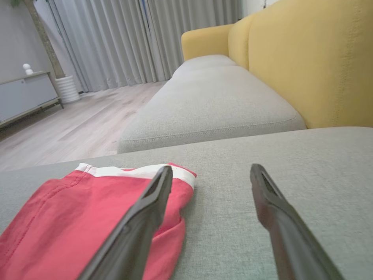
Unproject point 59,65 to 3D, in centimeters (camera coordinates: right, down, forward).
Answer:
(-175.9, -103.6, 297.3)

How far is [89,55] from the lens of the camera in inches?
137.78

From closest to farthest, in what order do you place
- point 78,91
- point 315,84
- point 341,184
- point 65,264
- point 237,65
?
point 65,264
point 341,184
point 315,84
point 237,65
point 78,91

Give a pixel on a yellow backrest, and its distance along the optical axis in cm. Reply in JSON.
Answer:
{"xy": [351, 61], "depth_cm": 39.0}

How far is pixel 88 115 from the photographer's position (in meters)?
2.248

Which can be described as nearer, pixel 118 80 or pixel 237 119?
pixel 237 119

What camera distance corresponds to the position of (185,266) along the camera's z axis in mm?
161

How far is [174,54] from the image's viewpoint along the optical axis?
3.365 m

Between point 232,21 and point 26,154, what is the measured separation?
3.106m

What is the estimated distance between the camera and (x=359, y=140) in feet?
0.999

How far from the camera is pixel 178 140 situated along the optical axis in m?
0.541

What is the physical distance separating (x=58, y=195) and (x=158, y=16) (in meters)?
3.549

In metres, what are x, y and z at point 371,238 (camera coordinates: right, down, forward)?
(0.169, 0.090, 0.150)

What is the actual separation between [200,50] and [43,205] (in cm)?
262.0

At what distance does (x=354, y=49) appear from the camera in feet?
1.242

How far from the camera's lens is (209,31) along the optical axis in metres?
2.429

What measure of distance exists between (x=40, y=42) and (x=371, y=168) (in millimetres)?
3889

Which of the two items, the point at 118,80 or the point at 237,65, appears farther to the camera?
the point at 118,80

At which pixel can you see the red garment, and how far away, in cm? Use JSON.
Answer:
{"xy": [74, 219], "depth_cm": 19.4}
